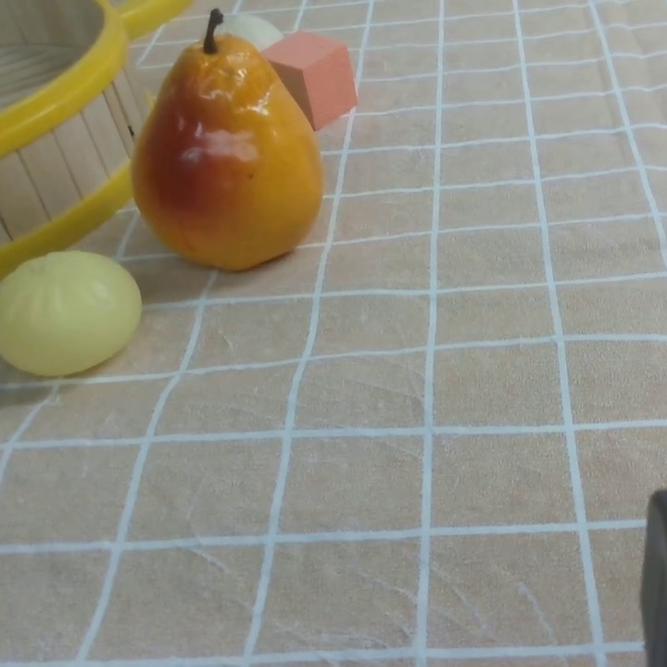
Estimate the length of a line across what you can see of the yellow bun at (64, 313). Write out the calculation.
Physical size ~ 4.7 cm
Edge pixels: (43, 256), (85, 371)
Apparent size = sqrt((85 - 43)**2 + (371 - 256)**2) = 122 px
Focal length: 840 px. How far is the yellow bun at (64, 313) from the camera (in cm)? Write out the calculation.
Distance from the camera = focal length * physical size / apparent size = 840 * 4.7 / 122 = 32.4 cm
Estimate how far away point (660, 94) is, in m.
0.438
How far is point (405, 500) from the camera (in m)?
0.266
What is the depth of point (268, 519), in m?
0.266
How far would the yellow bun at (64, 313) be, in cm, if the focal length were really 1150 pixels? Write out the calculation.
Distance from the camera = focal length * physical size / apparent size = 1150 * 4.7 / 122 = 44.3 cm
